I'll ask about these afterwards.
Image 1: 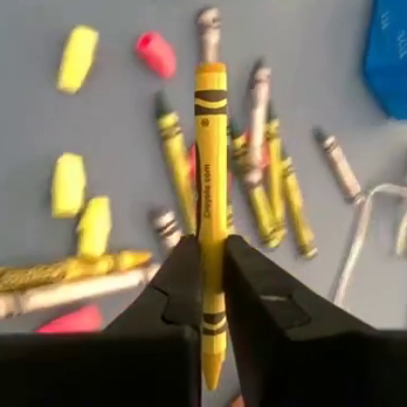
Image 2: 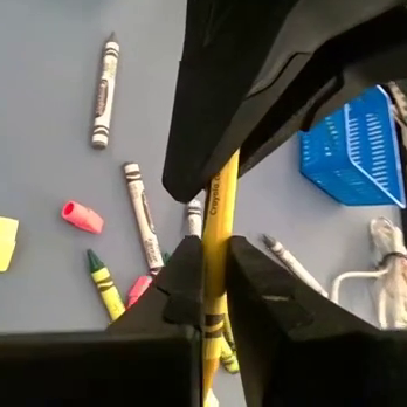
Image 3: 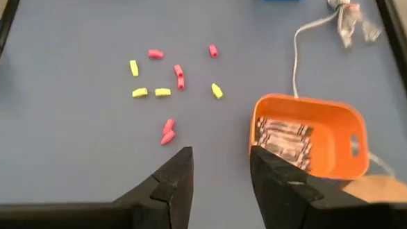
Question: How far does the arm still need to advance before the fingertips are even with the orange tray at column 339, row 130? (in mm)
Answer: 221 millimeters from the fingertips.

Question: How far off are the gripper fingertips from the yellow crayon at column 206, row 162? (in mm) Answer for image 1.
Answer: That's about 29 millimeters.

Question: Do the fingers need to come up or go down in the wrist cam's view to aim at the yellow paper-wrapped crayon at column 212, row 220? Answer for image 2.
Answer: Go up.

